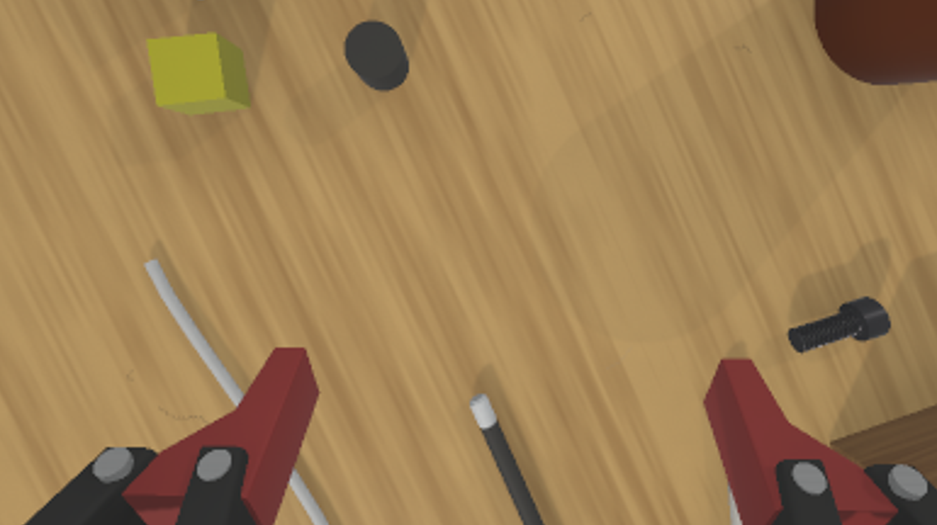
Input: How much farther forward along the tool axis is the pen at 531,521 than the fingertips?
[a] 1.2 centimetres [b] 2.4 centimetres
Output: [b] 2.4 centimetres
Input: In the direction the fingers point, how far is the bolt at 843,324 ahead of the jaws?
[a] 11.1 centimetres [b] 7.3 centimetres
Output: [b] 7.3 centimetres
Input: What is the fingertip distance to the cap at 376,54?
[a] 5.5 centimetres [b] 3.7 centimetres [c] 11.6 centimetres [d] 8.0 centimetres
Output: [c] 11.6 centimetres
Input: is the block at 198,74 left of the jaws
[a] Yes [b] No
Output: [a] Yes
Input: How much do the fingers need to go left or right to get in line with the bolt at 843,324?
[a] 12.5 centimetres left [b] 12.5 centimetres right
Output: [b] 12.5 centimetres right
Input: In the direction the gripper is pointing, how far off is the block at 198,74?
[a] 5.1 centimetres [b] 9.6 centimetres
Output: [b] 9.6 centimetres
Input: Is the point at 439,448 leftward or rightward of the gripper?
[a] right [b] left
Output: [b] left
